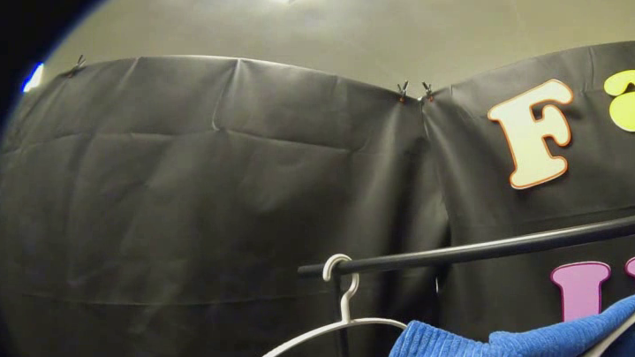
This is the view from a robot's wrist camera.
### Is the surface at 586,118 located more distant from the camera compared to the surface at 428,143?
no

### Depth to the surface at 417,246, please. Roughly is fine.
67 centimeters

### The surface at 362,168 or the surface at 270,284: which one is nearer the camera?
the surface at 270,284

### the depth at the surface at 442,83? Roughly is fine.
106 centimeters

### Would you say the surface at 311,70 sits under 37 centimeters away from the camera?
no

### Measure the surface at 586,118 to the surface at 442,83, straight line. Roughly is fine.
67 centimeters

